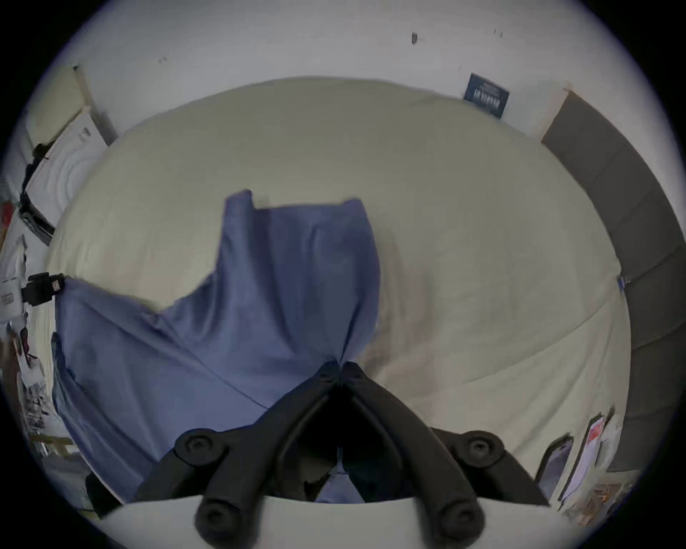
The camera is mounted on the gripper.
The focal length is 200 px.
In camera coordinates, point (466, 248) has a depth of 7.1 inches.
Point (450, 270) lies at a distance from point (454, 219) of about 2.6 inches.
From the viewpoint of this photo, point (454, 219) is 7.7 inches away.
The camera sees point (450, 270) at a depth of 6.7 inches.
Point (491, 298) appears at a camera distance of 6.3 inches.
